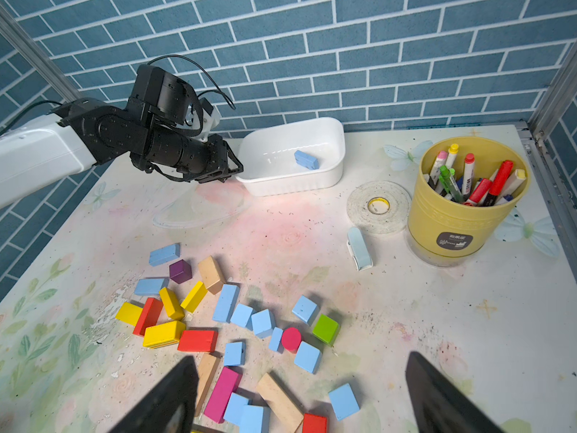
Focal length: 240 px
- How far is the table seen at column 434, row 318 from me, looking through this camera in m?
- 0.352 m.
- How far is the blue building blocks seen at column 261, row 322 from me, looking through this camera in m?
- 0.380 m.
- How far is pixel column 556, row 264 from me, looking through this camera in m?
- 0.353 m.
- How far is pixel column 515, row 298 from me, looking through this camera in m?
- 0.342 m.
- How far is pixel column 135, row 238 from me, looking through this camera in m?
- 0.599 m.
- How far is pixel column 345, row 41 from me, looking through this camera in m?
- 0.503 m.
